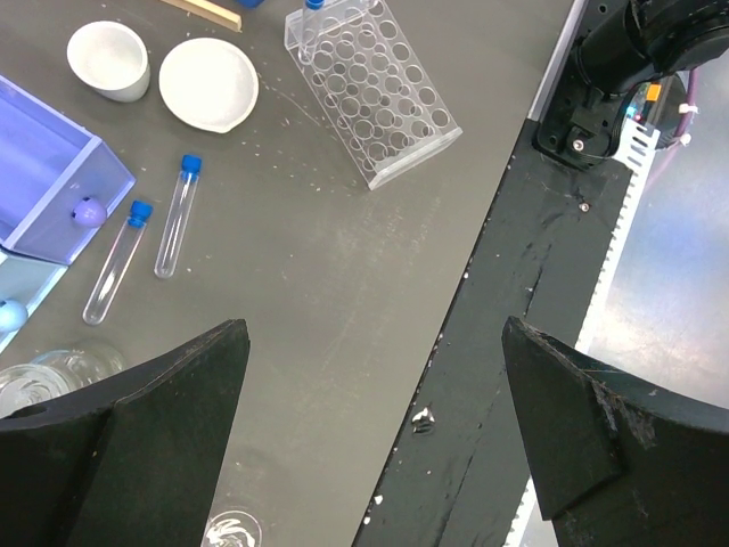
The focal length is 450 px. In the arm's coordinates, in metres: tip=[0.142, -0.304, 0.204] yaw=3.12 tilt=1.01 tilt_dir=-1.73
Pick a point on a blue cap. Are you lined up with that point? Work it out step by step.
Blue cap: at (190, 162)
Spot straight below the gripper: (321, 329)
Offset right in the image: about -0.096 m
Offset up in the image: about 0.116 m
Image right, in the arm's axes = (cos(yaw), sin(yaw)) = (cos(3.12), sin(3.12)) = (-1.000, 0.022)
Image up, in the arm's axes = (-sin(yaw), cos(yaw)) = (-0.022, -1.000)
Move = offset right * image right + offset up * image up = -0.096 * (-1.000, 0.022) + 0.116 * (-0.022, -1.000) = (0.093, -0.118) m
New position = tip + move = (0.142, -0.304) + (0.093, -0.118) = (0.235, -0.422) m
Distance to move = sqrt(0.093^2 + (-0.118)^2) = 0.150 m
Lined up (within 0.02 m)? 0.150 >= 0.02, so no
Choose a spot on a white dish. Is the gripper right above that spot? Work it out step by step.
White dish: at (209, 79)
Spot straight below the gripper: (321, 329)
Offset right in the image: about -0.085 m
Offset up in the image: about 0.176 m
Image right, in the arm's axes = (cos(yaw), sin(yaw)) = (cos(3.12), sin(3.12)) = (-1.000, 0.022)
Image up, in the arm's axes = (-sin(yaw), cos(yaw)) = (-0.022, -1.000)
Move = offset right * image right + offset up * image up = -0.085 * (-1.000, 0.022) + 0.176 * (-0.022, -1.000) = (0.081, -0.178) m
New position = tip + move = (0.142, -0.304) + (0.081, -0.178) = (0.223, -0.482) m
Distance to move = sqrt(0.081^2 + (-0.178)^2) = 0.196 m
Lined up (within 0.02 m)? 0.196 >= 0.02, so no
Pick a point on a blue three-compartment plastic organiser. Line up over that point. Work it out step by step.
Blue three-compartment plastic organiser: at (64, 182)
Spot straight below the gripper: (321, 329)
Offset right in the image: about -0.146 m
Offset up in the image: about 0.077 m
Image right, in the arm's axes = (cos(yaw), sin(yaw)) = (cos(3.12), sin(3.12)) = (-1.000, 0.022)
Image up, in the arm's axes = (-sin(yaw), cos(yaw)) = (-0.022, -1.000)
Move = offset right * image right + offset up * image up = -0.146 * (-1.000, 0.022) + 0.077 * (-0.022, -1.000) = (0.144, -0.080) m
New position = tip + move = (0.142, -0.304) + (0.144, -0.080) = (0.286, -0.384) m
Distance to move = sqrt(0.144^2 + (-0.080)^2) = 0.165 m
Already lined up (within 0.02 m)? 0.165 >= 0.02, so no
